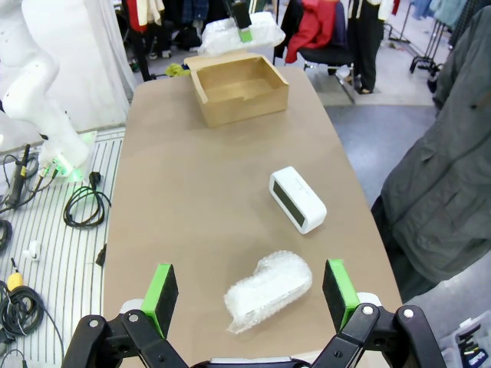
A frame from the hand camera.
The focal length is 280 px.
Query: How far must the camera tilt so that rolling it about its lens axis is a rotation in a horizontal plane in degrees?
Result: 36 deg
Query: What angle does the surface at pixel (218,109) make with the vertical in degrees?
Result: 0 deg
